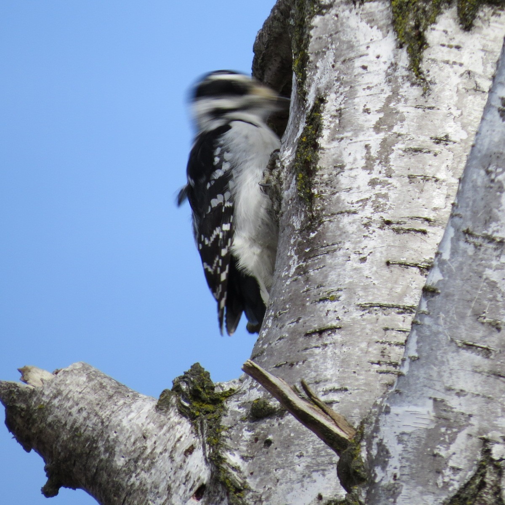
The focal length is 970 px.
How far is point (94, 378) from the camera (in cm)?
48.8
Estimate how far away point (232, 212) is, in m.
0.673
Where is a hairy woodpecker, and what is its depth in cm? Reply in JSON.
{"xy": [234, 193], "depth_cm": 67.6}
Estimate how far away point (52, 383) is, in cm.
49.0
